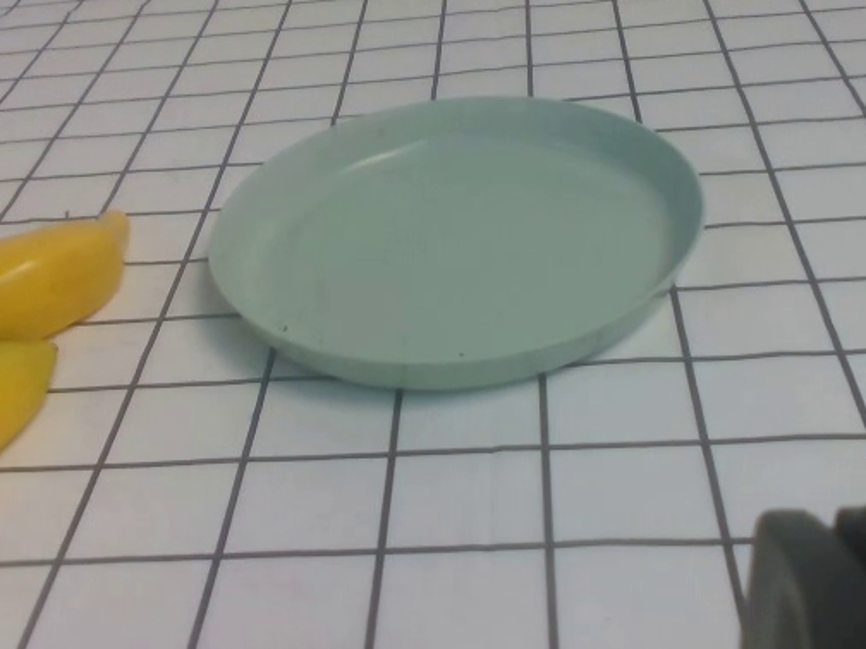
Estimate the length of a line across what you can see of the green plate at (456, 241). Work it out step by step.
Physical span ~ 18.7 cm
Edge pixels: (210, 244), (693, 244)
Span in the image = 693 - 210 = 483 px
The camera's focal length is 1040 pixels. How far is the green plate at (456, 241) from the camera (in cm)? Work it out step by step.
Distance from the camera = focal length * physical span / span in the image = 1040 * 18.7 / 483 = 40.3 cm
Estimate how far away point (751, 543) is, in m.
0.295
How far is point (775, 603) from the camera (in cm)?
10.5
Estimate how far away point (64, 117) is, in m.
0.584
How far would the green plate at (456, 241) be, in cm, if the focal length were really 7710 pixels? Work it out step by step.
Distance from the camera = focal length * physical span / span in the image = 7710 * 18.7 / 483 = 298.5 cm
